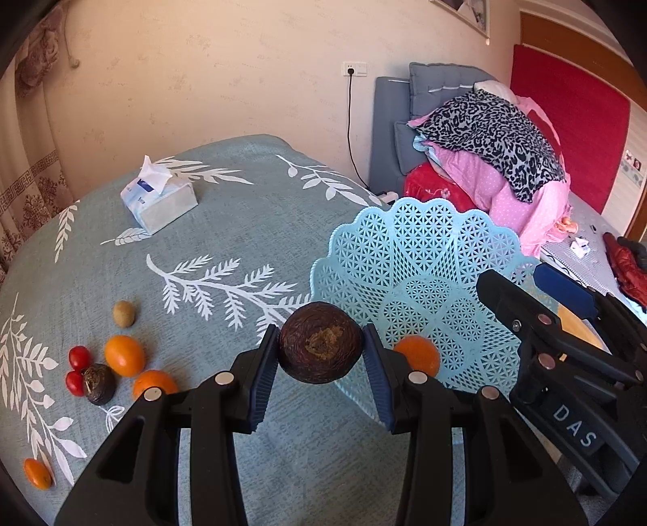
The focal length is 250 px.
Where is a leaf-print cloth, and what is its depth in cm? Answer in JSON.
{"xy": [227, 269], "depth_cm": 25.4}
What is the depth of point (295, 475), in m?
0.12
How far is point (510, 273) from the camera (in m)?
0.19
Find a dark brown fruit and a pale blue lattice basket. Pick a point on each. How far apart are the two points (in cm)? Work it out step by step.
Dark brown fruit: pixel (320, 340), depth ~ 10.6 cm
Pale blue lattice basket: pixel (403, 269), depth ~ 23.9 cm
Gap across the image ~ 8.8 cm
Depth gap = 23.9 - 10.6 = 13.3 cm
Total distance = sqrt(gap across the image**2 + depth gap**2) = sqrt(8.8**2 + 13.3**2) = 15.9 cm
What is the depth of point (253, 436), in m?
0.14
